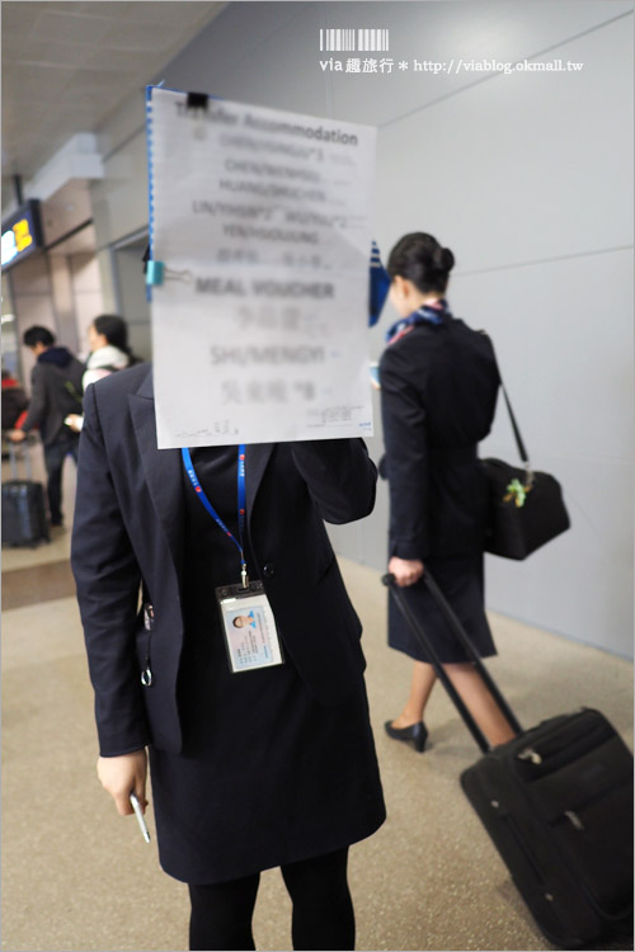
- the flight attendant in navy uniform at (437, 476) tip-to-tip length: 1.61 m
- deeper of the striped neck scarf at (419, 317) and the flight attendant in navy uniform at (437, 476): the flight attendant in navy uniform
